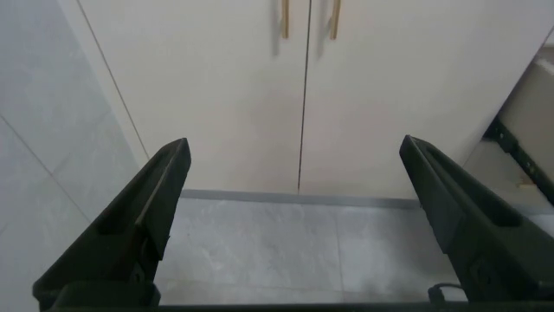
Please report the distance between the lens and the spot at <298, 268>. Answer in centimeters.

Maybe 80.4 centimeters.

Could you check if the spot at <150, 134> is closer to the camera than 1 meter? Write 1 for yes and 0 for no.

1

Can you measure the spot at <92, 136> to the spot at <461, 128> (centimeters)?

Best guess: 82.9 centimeters.

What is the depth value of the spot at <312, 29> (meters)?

About 0.517 meters.

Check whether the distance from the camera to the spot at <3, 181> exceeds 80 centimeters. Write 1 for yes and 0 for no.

0

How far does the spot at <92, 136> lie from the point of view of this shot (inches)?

Somewhere near 23.9 inches.

